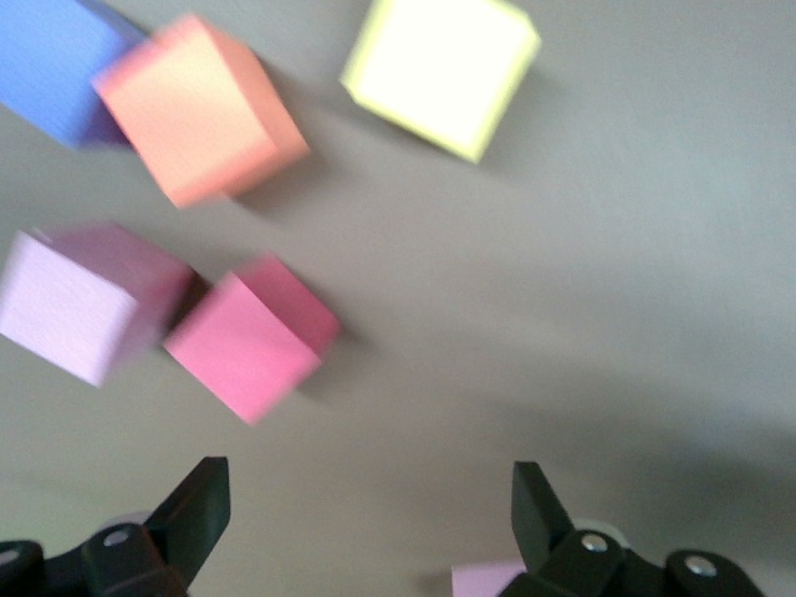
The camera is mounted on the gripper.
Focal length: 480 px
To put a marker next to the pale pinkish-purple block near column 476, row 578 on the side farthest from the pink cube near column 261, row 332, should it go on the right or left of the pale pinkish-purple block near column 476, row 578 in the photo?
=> Right
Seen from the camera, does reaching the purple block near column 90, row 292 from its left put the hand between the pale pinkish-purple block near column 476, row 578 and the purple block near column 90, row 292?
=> No
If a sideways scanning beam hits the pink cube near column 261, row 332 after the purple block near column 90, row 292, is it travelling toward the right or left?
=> Right
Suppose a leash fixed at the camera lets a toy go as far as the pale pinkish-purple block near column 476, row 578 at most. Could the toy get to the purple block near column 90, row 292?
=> Yes
